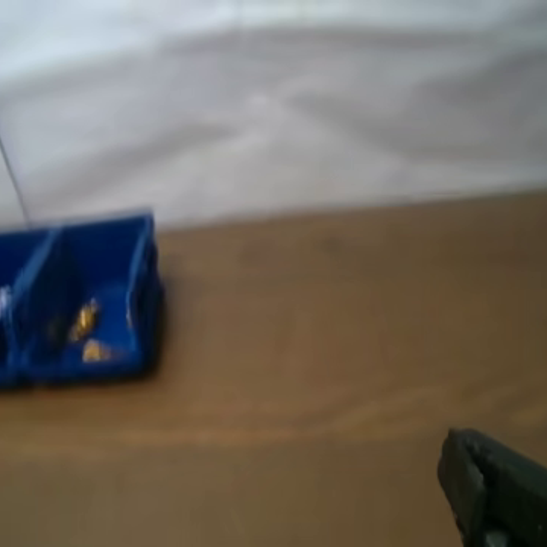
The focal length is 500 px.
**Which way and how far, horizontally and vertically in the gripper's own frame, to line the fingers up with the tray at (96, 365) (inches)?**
left: 3.8 / down: 6.6

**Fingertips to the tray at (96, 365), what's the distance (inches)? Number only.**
11.9

